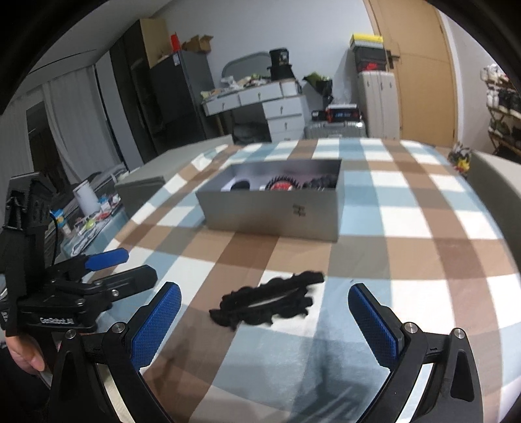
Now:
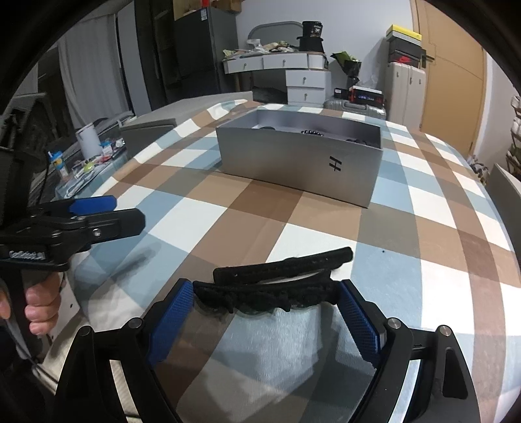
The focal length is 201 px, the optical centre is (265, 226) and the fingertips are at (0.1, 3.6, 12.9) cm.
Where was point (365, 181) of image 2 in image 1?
[329, 219]
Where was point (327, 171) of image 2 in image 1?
[294, 217]
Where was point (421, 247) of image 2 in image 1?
[392, 268]
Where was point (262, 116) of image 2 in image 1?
[237, 169]
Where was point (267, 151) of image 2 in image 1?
[241, 208]
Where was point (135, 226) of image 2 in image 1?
[147, 281]
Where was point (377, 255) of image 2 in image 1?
[345, 285]
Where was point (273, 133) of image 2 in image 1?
[242, 193]
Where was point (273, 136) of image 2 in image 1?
[242, 196]
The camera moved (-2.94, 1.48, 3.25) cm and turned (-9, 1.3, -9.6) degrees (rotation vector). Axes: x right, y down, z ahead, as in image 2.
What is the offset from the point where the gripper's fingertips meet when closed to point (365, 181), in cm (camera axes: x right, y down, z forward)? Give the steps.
Match in image 1: (329, 219)
Lens distortion: too large to triangulate
Depth by eye ≈ 16.8 cm
Right of the camera ≈ 9.3 cm
Down from the camera ≈ -4.2 cm
Offset = (right, down, depth) − fingertips = (9.3, -4.2, 16.8) − (0.1, 3.6, 12.9) = (9.2, -7.8, 3.9) cm
Between the fingers? no
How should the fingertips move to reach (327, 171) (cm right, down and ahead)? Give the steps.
Match in image 1: (294, 217)
Lens distortion: too large to triangulate
Depth by eye ≈ 18.3 cm
Right of the camera ≈ 6.0 cm
Down from the camera ≈ -5.3 cm
Offset = (right, down, depth) − fingertips = (6.0, -5.3, 18.3) − (0.1, 3.6, 12.9) = (5.9, -8.9, 5.4) cm
Between the fingers? no
